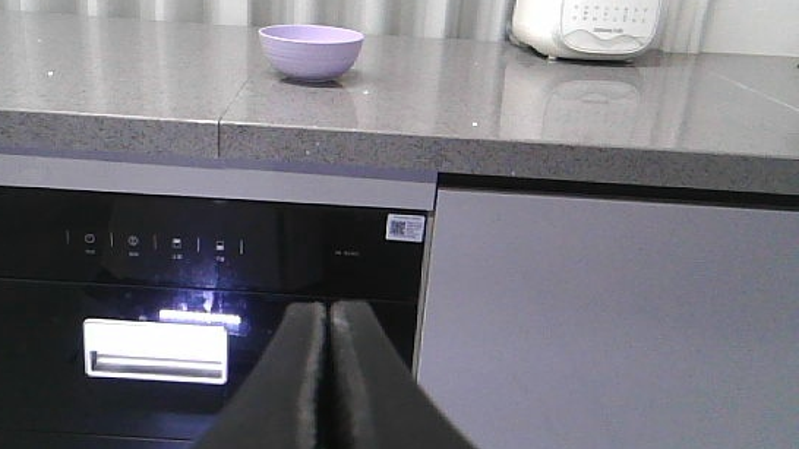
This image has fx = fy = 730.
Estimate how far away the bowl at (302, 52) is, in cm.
90.7
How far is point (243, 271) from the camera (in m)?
0.815
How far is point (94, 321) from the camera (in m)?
0.838
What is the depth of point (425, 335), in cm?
82.9
